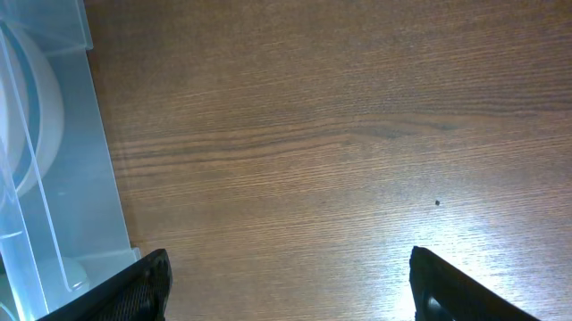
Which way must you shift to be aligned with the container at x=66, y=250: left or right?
Left
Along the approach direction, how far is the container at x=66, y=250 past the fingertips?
16.3 centimeters
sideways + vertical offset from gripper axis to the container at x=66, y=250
23.0 centimeters to the left and 14.2 centimeters down
